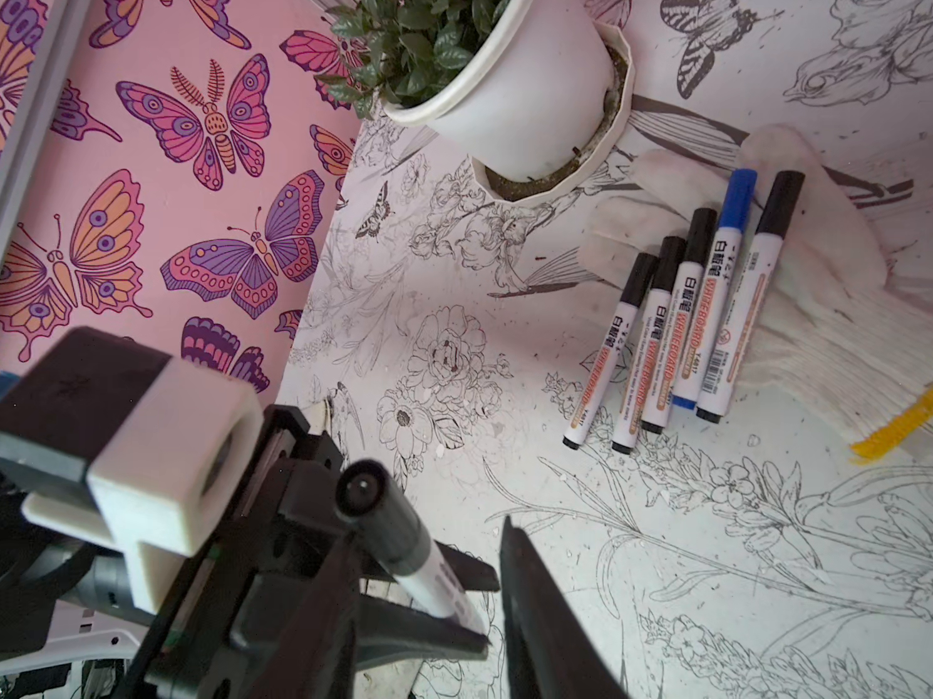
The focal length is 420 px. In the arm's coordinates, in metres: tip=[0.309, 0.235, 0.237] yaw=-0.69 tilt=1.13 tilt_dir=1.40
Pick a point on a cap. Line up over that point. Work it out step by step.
Cap: at (391, 519)
Where the gripper would land: (724, 542)
Gap right in the image ≈ -0.002 m
Gap up in the image ≈ 0.007 m
Image right, in the arm's axes = (cos(yaw), sin(yaw)) = (cos(-0.69), sin(-0.69)) = (0.771, -0.637)
Image up, in the arm's axes = (-sin(yaw), cos(yaw)) = (0.637, 0.771)
Move = gap right * image right + gap up * image up = -0.002 * (0.771, -0.637) + 0.007 * (0.637, 0.771) = (0.003, 0.007) m
Goal = tip + move = (0.309, 0.235) + (0.003, 0.007) = (0.312, 0.242) m
Distance to move = sqrt(0.003^2 + 0.007^2) = 0.008 m
Lined up before moving (within 0.02 m)? 0.008 < 0.02, so yes
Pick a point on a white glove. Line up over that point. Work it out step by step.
White glove: at (854, 337)
Where the gripper would land: (724, 542)
Gap right in the image ≈ 0.082 m
Gap up in the image ≈ 0.088 m
Image right, in the arm's axes = (cos(yaw), sin(yaw)) = (cos(-0.69), sin(-0.69)) = (0.771, -0.637)
Image up, in the arm's axes = (-sin(yaw), cos(yaw)) = (0.637, 0.771)
Move = gap right * image right + gap up * image up = 0.082 * (0.771, -0.637) + 0.088 * (0.637, 0.771) = (0.119, 0.016) m
Goal = tip + move = (0.309, 0.235) + (0.119, 0.016) = (0.428, 0.251) m
Distance to move = sqrt(0.119^2 + 0.016^2) = 0.120 m
Lined up before moving (within 0.02 m)? 0.120 >= 0.02, so no
